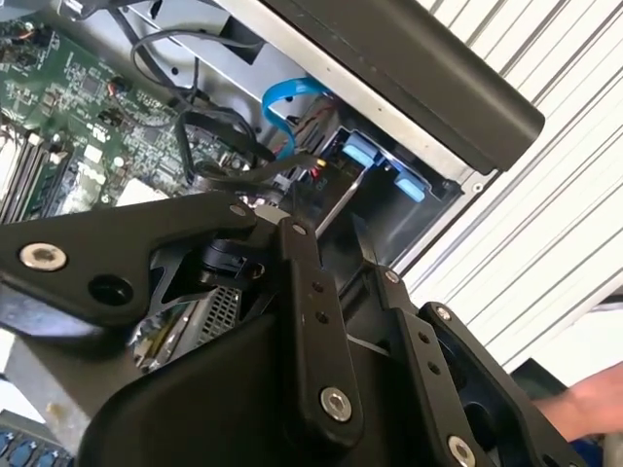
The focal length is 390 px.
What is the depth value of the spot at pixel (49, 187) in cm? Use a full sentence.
In camera coordinates, the spot at pixel (49, 187) has a depth of 33.8 cm.

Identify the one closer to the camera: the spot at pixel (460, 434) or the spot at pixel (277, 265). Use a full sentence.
For the spot at pixel (460, 434) versus the spot at pixel (277, 265), closer to the camera is the spot at pixel (460, 434).

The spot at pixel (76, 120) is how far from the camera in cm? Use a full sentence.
The camera is separated from the spot at pixel (76, 120) by 32.4 cm.

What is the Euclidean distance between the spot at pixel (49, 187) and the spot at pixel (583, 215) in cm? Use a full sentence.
The distance of the spot at pixel (49, 187) from the spot at pixel (583, 215) is about 48.9 cm.

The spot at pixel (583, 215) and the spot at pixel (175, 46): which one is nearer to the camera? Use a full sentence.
Of the spot at pixel (583, 215) and the spot at pixel (175, 46), the one in front from the camera's view is the spot at pixel (175, 46).

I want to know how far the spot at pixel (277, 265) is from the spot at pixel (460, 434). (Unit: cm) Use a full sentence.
A straight line from the spot at pixel (277, 265) to the spot at pixel (460, 434) would be 5.8 cm long.

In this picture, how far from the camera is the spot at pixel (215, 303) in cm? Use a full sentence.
Looking through the camera, the spot at pixel (215, 303) is about 29.8 cm away.

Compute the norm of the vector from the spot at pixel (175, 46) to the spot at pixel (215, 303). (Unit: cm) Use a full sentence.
Between the spot at pixel (175, 46) and the spot at pixel (215, 303), the distance is 20.7 cm.

